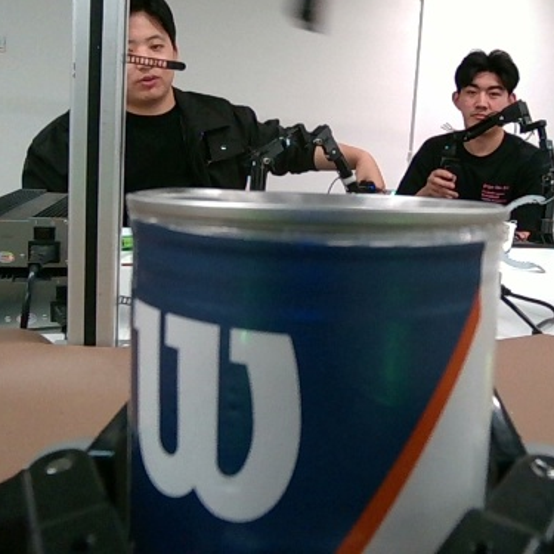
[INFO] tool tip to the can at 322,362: 9 centimetres
